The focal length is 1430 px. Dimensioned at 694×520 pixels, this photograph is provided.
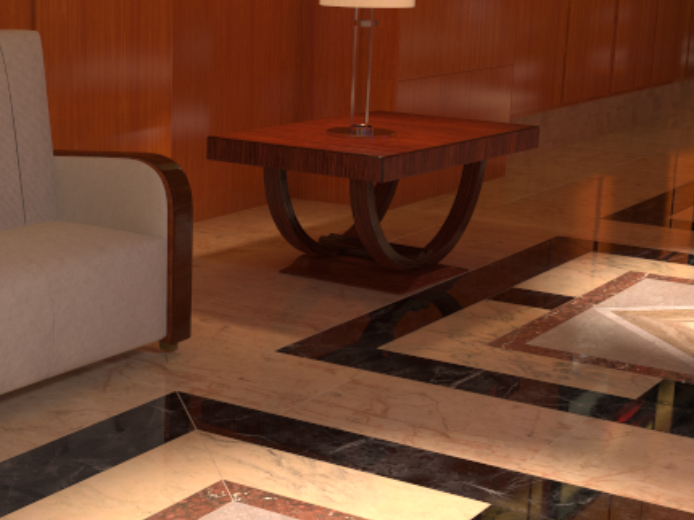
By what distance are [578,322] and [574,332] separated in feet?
0.44

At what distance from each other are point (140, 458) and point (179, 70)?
294 centimetres

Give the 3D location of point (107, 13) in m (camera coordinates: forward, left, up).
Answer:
(4.95, 0.84, 0.86)

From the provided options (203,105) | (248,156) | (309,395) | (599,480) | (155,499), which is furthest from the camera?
(203,105)

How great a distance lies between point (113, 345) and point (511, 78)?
4.27 m

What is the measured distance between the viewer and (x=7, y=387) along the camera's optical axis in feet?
11.8

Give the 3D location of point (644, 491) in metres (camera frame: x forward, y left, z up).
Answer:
(3.35, -0.67, -0.53)

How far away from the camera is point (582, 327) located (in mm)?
4775

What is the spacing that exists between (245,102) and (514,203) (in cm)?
145

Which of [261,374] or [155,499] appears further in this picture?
[261,374]

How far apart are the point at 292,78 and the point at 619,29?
11.3 ft

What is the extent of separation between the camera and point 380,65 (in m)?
6.65

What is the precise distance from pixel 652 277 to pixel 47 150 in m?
2.46

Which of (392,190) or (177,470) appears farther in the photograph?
(392,190)

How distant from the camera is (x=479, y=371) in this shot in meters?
4.23

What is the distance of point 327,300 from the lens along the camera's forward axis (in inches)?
196

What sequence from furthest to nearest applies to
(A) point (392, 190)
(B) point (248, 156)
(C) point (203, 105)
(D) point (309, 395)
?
1. (C) point (203, 105)
2. (A) point (392, 190)
3. (B) point (248, 156)
4. (D) point (309, 395)

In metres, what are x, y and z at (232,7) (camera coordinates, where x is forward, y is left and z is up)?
(6.29, 0.50, 1.11)

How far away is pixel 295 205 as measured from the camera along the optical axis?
678 centimetres

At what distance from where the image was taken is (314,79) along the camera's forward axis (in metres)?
6.81

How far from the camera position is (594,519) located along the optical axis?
125 inches

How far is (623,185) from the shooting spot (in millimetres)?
7691

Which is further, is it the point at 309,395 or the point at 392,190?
the point at 392,190
